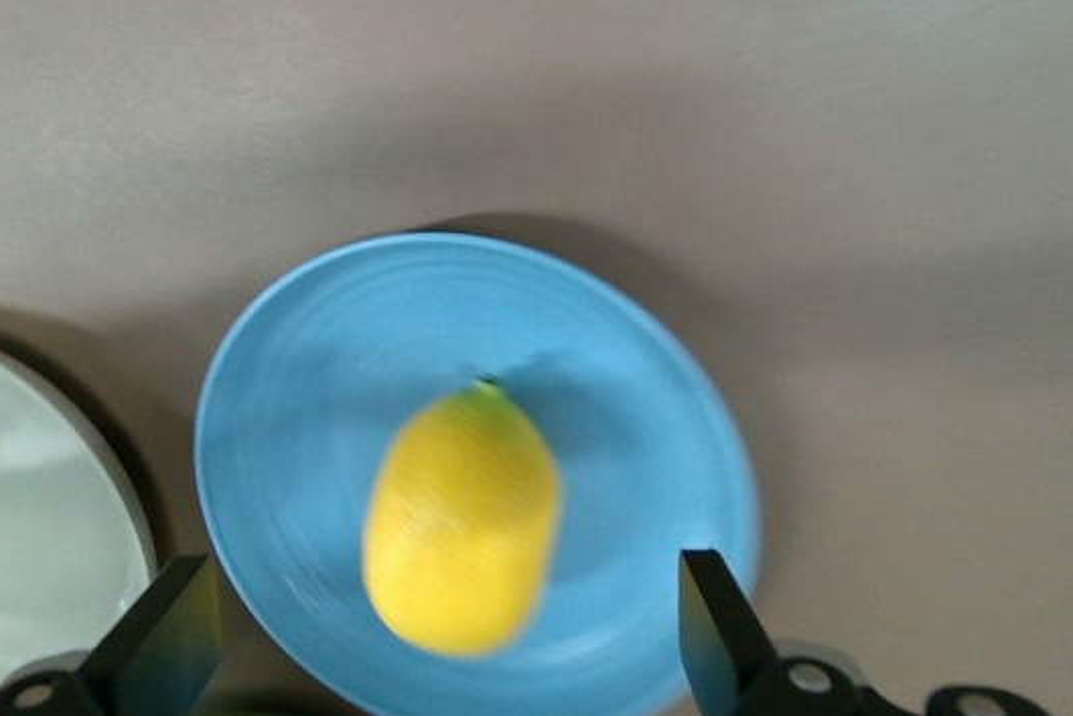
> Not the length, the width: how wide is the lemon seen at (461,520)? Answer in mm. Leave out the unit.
59
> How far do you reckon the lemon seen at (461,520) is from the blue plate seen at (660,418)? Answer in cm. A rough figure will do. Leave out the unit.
7
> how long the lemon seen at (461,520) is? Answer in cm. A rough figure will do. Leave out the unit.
9
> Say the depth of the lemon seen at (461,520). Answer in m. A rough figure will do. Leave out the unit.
0.23
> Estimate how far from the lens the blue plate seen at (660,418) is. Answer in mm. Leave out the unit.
261
